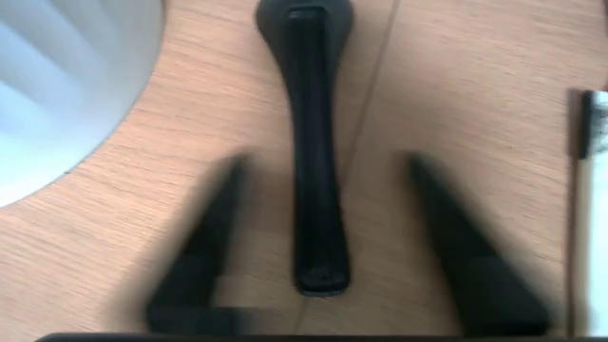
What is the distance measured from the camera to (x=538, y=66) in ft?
0.486

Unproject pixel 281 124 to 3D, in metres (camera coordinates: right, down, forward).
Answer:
(-0.010, -0.020, 0.144)

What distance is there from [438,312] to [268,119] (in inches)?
4.18

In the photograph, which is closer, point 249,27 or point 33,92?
point 33,92

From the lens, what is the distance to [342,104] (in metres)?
0.142

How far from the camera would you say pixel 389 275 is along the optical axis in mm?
124

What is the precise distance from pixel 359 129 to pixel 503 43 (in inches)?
3.36

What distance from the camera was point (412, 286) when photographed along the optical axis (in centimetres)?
12.3

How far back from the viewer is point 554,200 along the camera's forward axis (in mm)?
128

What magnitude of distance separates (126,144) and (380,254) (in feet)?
0.398

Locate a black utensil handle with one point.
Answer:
[308, 142]

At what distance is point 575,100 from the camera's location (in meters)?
0.142

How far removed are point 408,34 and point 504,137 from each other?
66 millimetres

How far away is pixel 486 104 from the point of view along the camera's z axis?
143mm

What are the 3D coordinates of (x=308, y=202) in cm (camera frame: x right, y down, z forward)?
(0.2, 1.3, 12.5)

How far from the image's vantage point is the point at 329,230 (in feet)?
0.403
